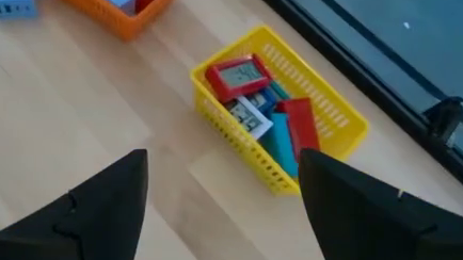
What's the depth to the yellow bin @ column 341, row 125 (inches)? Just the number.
14.0
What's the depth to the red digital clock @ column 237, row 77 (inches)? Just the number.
13.2
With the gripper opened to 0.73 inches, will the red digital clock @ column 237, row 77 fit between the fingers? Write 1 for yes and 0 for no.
0
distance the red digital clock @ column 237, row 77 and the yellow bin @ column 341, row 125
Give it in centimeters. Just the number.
12.1
